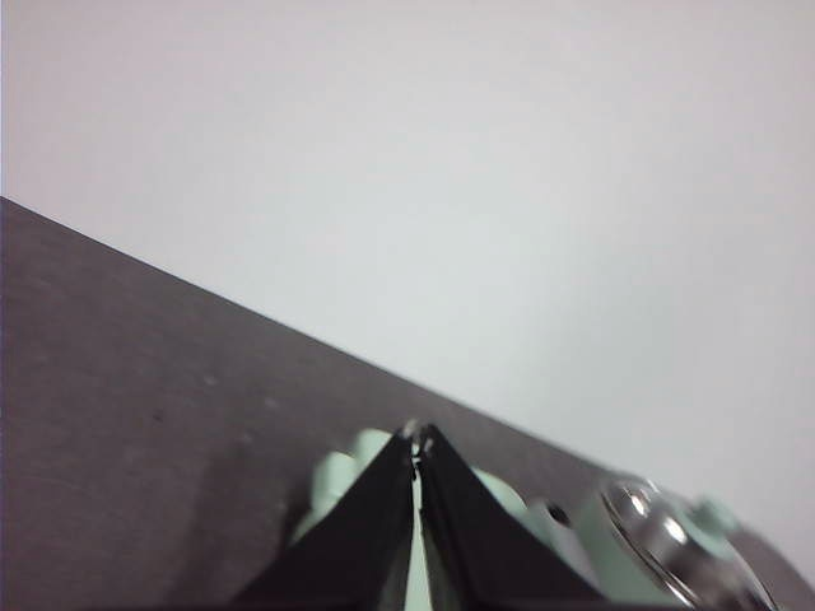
how far do I still have to push forward to be even with the lid at (x=680, y=540)
25.0 centimetres.
What lateral offset do the fingertips have to make up to be aligned with the lid at (x=680, y=540)?
Looks like 20.1 centimetres to the right.
Using the camera on the wrist, should the hand be nudged up or down to point right at the lid at (x=680, y=540)?
In the picture, down.
